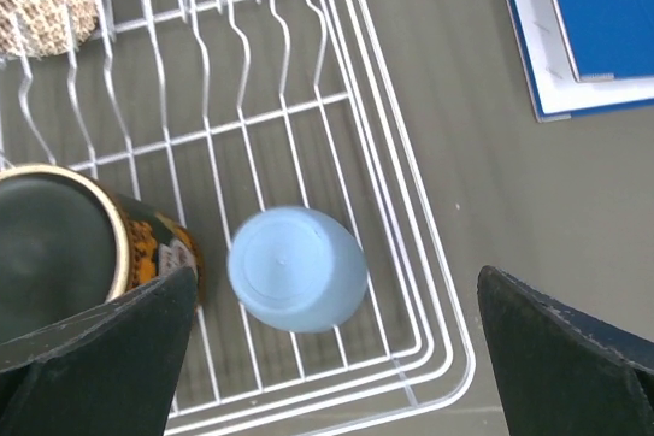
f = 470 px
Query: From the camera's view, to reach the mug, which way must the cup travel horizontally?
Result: left
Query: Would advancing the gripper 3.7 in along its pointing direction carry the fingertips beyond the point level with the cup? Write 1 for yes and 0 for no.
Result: 1
